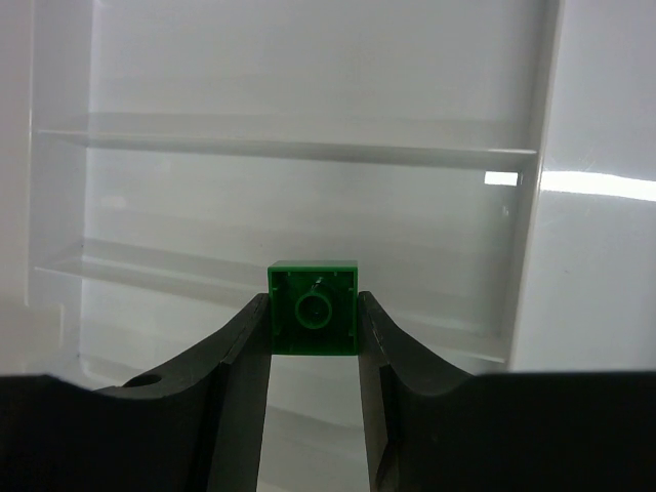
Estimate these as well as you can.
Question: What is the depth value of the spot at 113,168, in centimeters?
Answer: 25.1 cm

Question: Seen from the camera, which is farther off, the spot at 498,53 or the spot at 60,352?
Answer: the spot at 60,352

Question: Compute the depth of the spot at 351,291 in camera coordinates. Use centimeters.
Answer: 14.1 cm

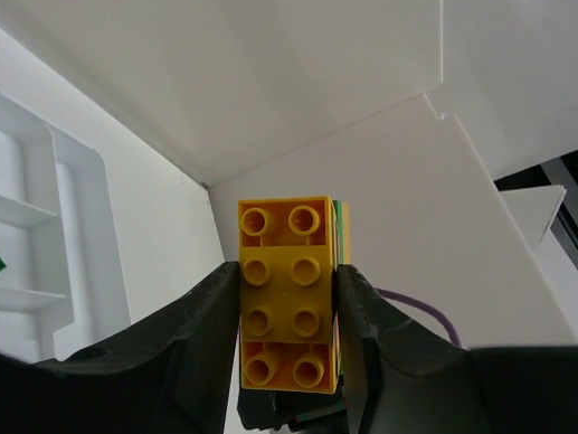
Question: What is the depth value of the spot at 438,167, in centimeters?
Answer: 84.7 cm

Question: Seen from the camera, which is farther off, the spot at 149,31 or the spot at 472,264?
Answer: the spot at 472,264

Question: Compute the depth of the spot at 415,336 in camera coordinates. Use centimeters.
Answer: 8.3 cm

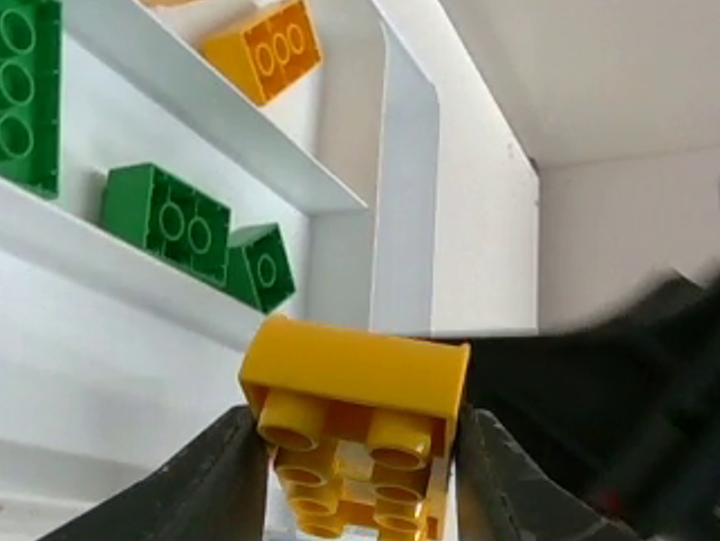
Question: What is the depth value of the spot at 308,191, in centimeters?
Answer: 41.6 cm

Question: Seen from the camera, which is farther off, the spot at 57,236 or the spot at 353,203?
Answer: the spot at 353,203

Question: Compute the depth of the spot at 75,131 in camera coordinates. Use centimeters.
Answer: 30.3 cm

